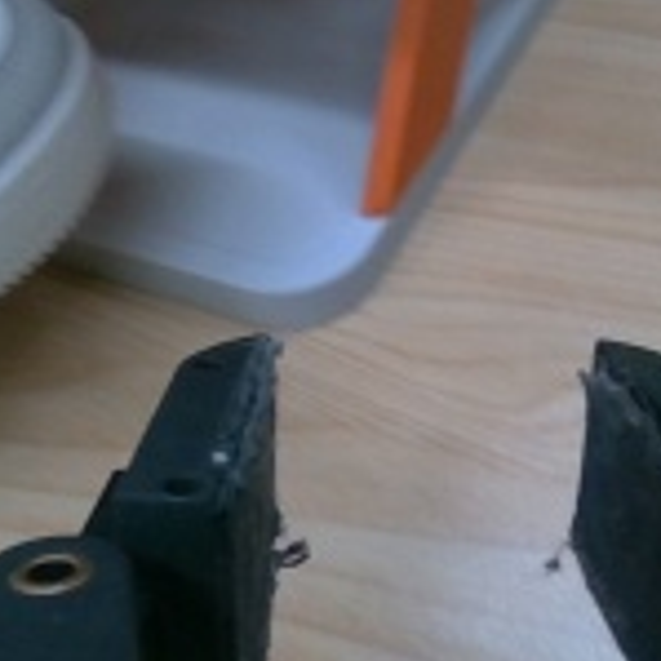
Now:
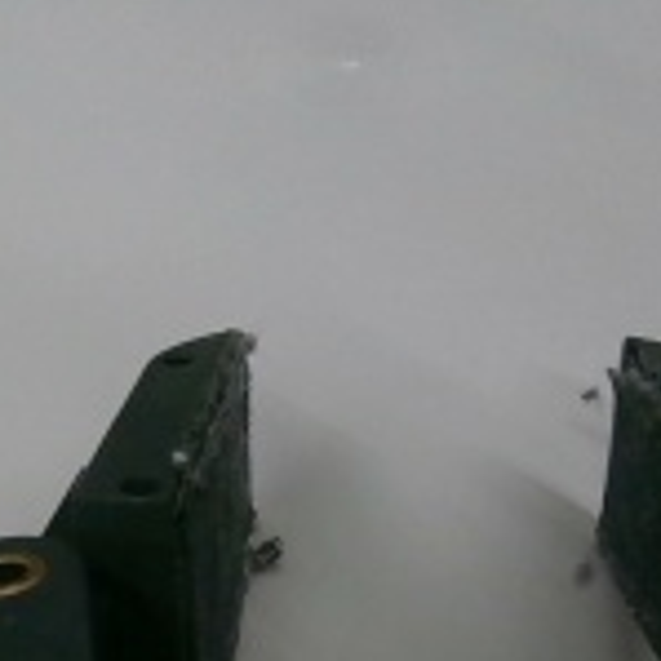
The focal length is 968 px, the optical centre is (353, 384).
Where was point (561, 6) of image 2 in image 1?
out of view
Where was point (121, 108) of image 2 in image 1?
out of view
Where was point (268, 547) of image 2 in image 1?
moved
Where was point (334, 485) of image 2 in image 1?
moved
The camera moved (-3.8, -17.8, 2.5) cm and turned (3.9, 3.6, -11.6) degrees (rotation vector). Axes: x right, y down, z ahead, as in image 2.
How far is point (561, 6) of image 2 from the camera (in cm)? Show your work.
In image 1: out of view, so can't triangulate
Estimated depth: about 19.7 cm
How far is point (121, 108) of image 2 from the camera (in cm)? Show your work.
In image 1: out of view, so can't triangulate
Estimated depth: about 16.7 cm
